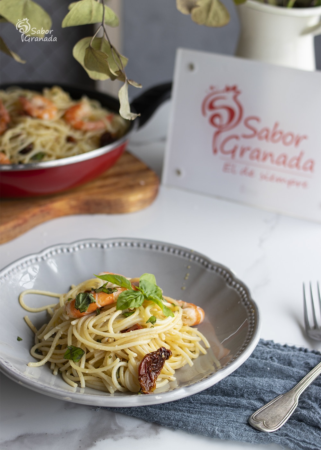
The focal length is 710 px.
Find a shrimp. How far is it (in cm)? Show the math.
Location: (95, 305)
Endpoints: (65, 313), (126, 290)
Apparent span = √((126 − 65)² + (313 − 290)²) = 65 px
Actual span ≈ 6.0 cm
Distance from the camera = focal length × actual span ÷ apparent span = 710 × 6.0 ÷ 65 = 65.5 cm
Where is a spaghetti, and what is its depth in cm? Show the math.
Location: (114, 335)
Endpoints: (29, 325), (206, 340)
Apparent span = √((206 − 29)² + (340 − 325)²) = 178 px
Actual span ≈ 16.1 cm
Distance from the camera = focal length × actual span ÷ apparent span = 710 × 16.1 ÷ 178 = 64.2 cm
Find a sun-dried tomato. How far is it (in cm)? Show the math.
Location: (152, 368)
Endpoints: (141, 391), (162, 347)
Apparent span = √((162 − 141)² + (391 − 347)²) = 49 px
Actual span ≈ 4.2 cm
Distance from the camera = focal length × actual span ÷ apparent span = 710 × 4.2 ÷ 49 = 60.9 cm
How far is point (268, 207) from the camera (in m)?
0.954
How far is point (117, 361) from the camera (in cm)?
61.9
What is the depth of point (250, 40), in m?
0.929
